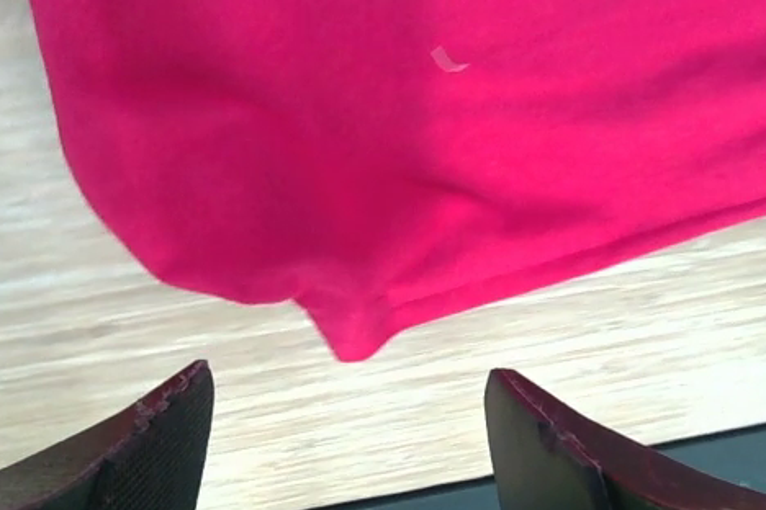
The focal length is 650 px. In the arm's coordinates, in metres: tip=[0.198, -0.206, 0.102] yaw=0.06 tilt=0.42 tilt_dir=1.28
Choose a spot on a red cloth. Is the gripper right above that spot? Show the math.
Red cloth: pixel (277, 121)
Where the gripper would land: (317, 236)
Offset right in the image ≈ -0.012 m
Offset up in the image ≈ 0.041 m
Image right, in the arm's axes = (cos(yaw), sin(yaw)) = (cos(0.06), sin(0.06)) = (0.998, 0.060)
Image up, in the arm's axes = (-sin(yaw), cos(yaw)) = (-0.060, 0.998)
Move = offset right · image right + offset up · image up = -0.012 · (0.998, 0.060) + 0.041 · (-0.060, 0.998) = (-0.014, 0.040) m
Goal = tip + move = (0.198, -0.206) + (-0.014, 0.040) = (0.184, -0.166) m
Distance to move = √((-0.014)² + 0.040²) = 0.042 m
Lined up (within 0.02 m)? 0.042 ≥ 0.02, so no
